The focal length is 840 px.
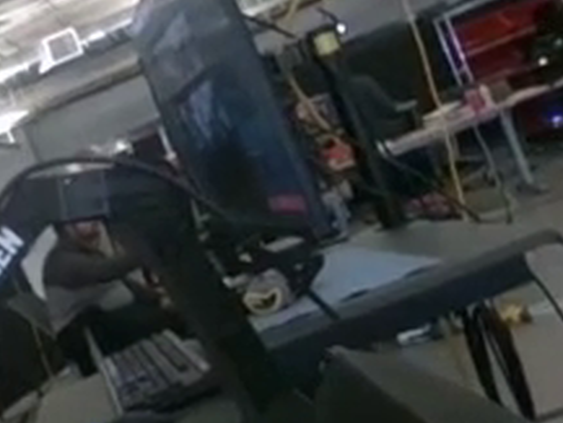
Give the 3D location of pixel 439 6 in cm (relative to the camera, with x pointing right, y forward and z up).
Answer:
(84.2, 507.2, 115.0)

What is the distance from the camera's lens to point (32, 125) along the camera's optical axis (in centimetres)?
449.1

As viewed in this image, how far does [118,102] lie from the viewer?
459.6 cm

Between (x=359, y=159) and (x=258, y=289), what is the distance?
57.4cm

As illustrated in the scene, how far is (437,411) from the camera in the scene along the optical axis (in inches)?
3.36

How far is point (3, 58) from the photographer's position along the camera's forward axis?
14.548ft

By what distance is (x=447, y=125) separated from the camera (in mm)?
5109

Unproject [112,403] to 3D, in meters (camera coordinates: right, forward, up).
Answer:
(-0.265, 1.308, -0.304)

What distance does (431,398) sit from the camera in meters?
0.088

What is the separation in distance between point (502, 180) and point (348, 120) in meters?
3.667

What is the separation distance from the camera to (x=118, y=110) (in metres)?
4.597

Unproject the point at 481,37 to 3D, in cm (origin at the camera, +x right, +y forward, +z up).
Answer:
(107.0, 513.1, 97.6)

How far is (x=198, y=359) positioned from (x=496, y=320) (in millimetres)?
599

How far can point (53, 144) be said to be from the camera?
14.865ft

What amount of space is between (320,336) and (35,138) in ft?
12.120

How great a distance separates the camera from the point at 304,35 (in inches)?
65.28
